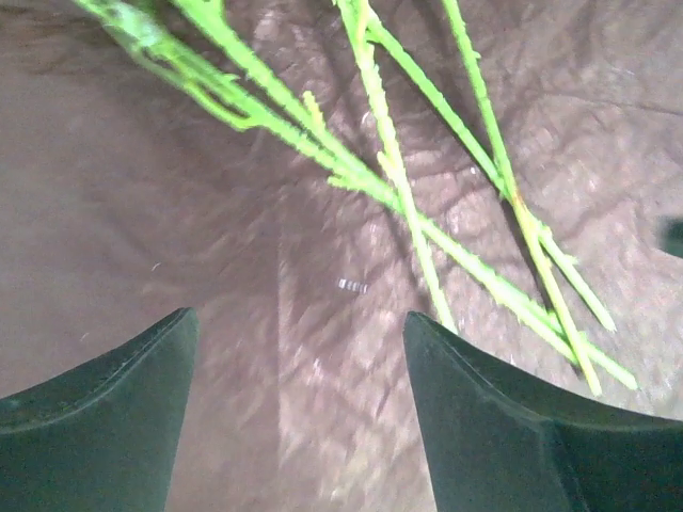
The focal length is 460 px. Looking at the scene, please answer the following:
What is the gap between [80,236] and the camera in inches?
8.23

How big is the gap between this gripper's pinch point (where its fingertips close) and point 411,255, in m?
0.084

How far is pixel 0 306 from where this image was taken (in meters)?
0.217

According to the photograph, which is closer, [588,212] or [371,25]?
[371,25]

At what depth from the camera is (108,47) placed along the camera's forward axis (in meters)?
0.186

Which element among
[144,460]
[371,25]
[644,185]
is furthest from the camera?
[644,185]

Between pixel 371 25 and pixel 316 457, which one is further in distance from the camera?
pixel 316 457

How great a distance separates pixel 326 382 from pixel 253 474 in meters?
0.068

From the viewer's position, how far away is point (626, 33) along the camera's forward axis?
0.195 metres

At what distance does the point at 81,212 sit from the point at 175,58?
82mm

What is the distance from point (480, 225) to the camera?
0.215m

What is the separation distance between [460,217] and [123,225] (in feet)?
0.508

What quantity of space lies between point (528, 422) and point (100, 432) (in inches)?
2.81

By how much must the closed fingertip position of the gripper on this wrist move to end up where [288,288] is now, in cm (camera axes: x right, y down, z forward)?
(-1.3, -0.3, 7.2)

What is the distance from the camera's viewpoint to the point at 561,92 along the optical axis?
0.654 feet

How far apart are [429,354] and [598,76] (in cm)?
14.9

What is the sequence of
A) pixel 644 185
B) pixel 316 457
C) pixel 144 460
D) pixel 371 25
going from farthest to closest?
pixel 316 457, pixel 644 185, pixel 371 25, pixel 144 460

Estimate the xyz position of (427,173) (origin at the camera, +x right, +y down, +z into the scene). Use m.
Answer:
(0.037, -0.037, 0.207)

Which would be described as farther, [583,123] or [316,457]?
[316,457]

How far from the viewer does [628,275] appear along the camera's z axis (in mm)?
224

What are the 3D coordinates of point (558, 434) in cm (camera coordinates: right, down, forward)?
(2.9, 2.4, 6.3)

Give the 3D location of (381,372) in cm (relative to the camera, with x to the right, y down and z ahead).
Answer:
(2.0, 5.8, 23.4)

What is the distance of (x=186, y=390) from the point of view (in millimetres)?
136

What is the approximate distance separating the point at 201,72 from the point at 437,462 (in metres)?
0.171

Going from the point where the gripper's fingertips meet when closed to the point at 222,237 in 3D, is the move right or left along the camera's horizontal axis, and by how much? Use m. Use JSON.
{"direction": "left", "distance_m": 0.043}

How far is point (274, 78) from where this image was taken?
0.635ft

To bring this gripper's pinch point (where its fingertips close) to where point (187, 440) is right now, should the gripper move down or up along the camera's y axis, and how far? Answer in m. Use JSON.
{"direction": "down", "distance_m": 0.079}
